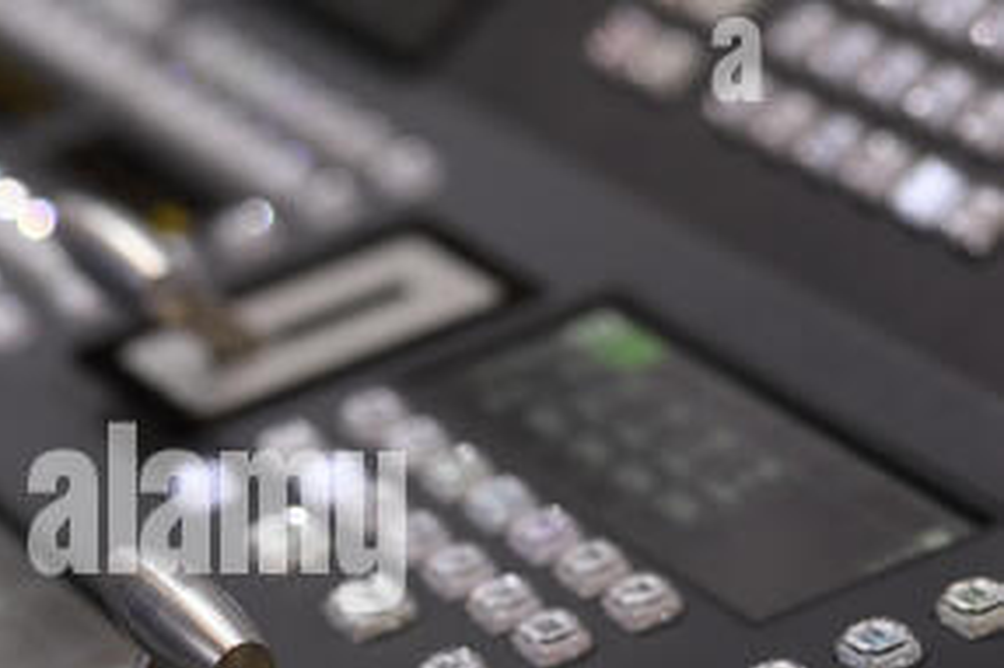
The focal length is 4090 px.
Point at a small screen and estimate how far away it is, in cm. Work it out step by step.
Pixel: (694, 466)
Edges: (463, 368), (932, 550)
Size in the image = sqrt((932 - 463)^2 + (550 - 368)^2) = 503 px
Real size ≈ 10.7 cm
Distance from the camera = focal length * real size / size in the image = 4090 * 10.7 / 503 = 87.0 cm
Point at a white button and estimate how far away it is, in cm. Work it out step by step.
Pixel: (372, 606)
Edges: (327, 613), (418, 606)
Size in the image = sqrt((418 - 327)^2 + (613 - 606)^2) = 91 px
Real size ≈ 1.9 cm
Distance from the camera = focal length * real size / size in the image = 4090 * 1.9 / 91 = 85.4 cm
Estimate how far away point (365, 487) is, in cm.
87.3
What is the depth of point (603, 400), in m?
0.90
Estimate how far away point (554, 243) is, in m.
0.96
